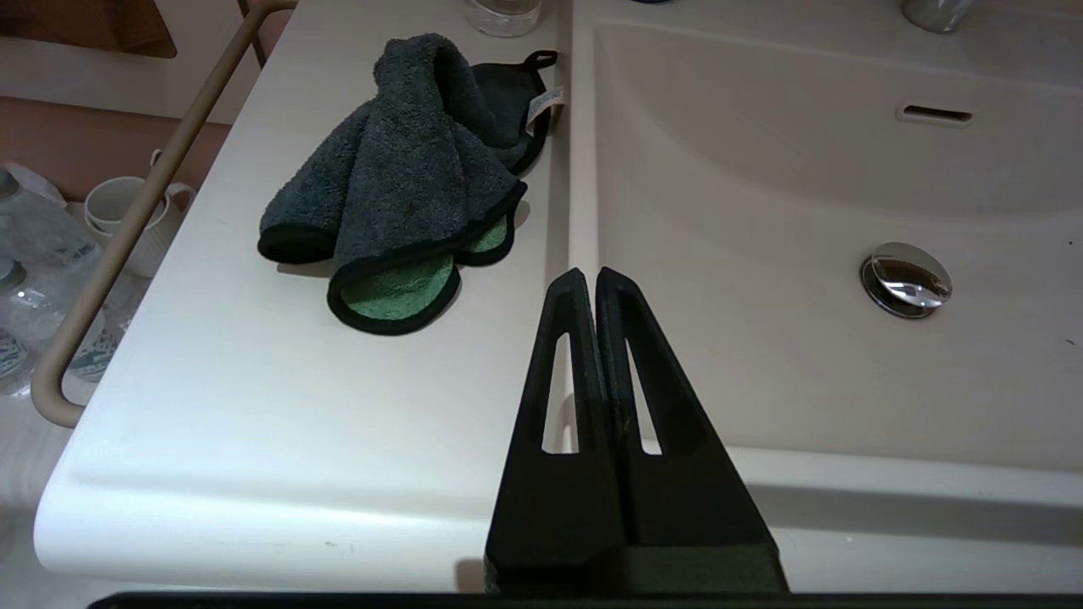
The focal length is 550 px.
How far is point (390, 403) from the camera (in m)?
0.29
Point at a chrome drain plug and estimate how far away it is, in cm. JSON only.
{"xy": [904, 276], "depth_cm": 43.0}
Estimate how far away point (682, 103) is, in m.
0.46
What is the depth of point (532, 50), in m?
0.48
